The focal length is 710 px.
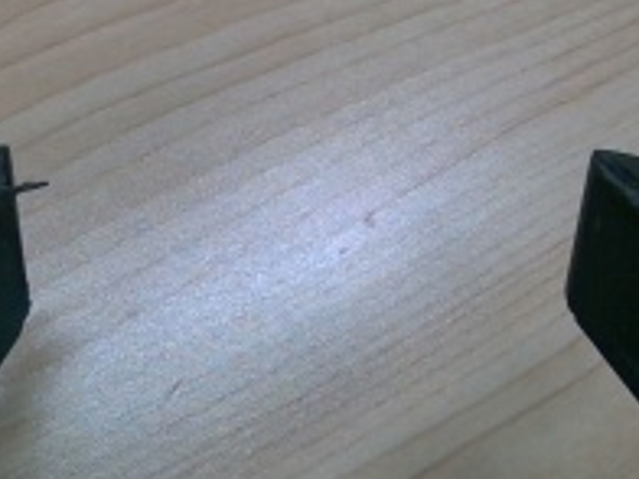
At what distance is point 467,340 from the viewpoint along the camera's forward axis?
13.3 centimetres

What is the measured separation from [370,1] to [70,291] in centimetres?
10.0

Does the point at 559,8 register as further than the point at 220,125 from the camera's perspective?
Yes

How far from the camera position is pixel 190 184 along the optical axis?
13.4 cm

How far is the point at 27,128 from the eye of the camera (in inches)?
5.13

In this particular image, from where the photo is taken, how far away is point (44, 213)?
0.405 ft

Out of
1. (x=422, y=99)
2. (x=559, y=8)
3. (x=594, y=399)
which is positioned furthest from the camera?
(x=559, y=8)

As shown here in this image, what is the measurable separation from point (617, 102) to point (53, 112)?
0.425 feet

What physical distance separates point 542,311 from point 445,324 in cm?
2.1

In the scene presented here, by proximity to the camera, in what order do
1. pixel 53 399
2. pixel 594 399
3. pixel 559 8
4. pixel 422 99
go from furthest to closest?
pixel 559 8, pixel 422 99, pixel 594 399, pixel 53 399

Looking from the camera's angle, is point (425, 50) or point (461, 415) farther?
point (425, 50)

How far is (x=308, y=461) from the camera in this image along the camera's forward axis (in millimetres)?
116

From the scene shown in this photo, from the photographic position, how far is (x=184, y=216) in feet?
0.428

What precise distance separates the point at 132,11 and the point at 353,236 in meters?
0.070

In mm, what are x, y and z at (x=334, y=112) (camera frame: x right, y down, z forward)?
(3, -27, 151)

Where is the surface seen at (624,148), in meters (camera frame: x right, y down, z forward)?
(0.069, -0.021, 0.167)

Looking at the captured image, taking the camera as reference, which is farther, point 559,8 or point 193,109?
point 559,8

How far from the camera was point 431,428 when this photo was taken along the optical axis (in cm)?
12.4

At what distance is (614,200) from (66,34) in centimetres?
11.0

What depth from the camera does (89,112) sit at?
13.6 cm

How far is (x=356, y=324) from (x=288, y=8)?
0.078 metres

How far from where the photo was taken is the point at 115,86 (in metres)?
0.140

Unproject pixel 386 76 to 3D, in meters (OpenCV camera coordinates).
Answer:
(0.015, -0.037, 0.159)
